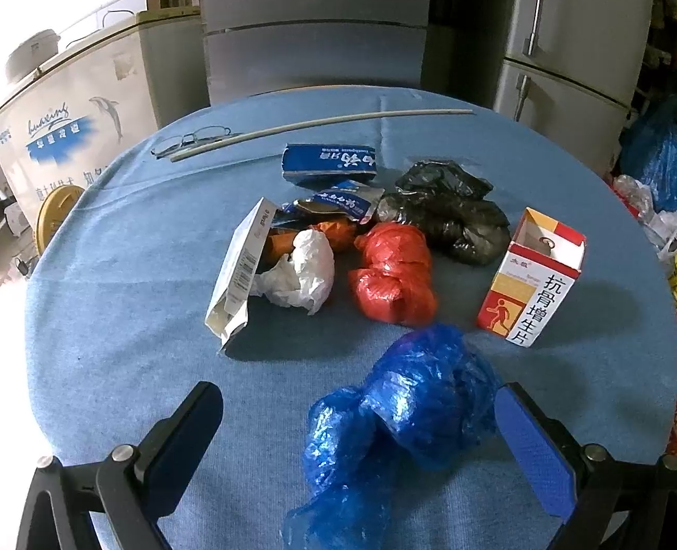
> Need depth of the spot at [236, 50] from the camera.
A. 0.146 metres B. 0.319 metres C. 1.519 metres D. 0.696 metres
D.
> Need depth of the spot at [352, 500] from the camera.
A. 0.135 metres B. 0.281 metres C. 0.064 metres
A.
> Need depth of the spot at [330, 230] from the camera.
A. 0.259 metres B. 0.380 metres
A.
> Need depth of the spot at [149, 117] from the camera.
A. 0.882 metres B. 0.437 metres
A.
> Need depth of the spot at [435, 126] from the camera.
A. 1.020 metres B. 0.509 metres
B.
> Need depth of the spot at [595, 242] from the camera.
A. 0.303 metres B. 0.151 metres
A.
> How far into the scene is the spot at [183, 66], counting from the camera?
A. 1.643 metres B. 0.870 metres
B.
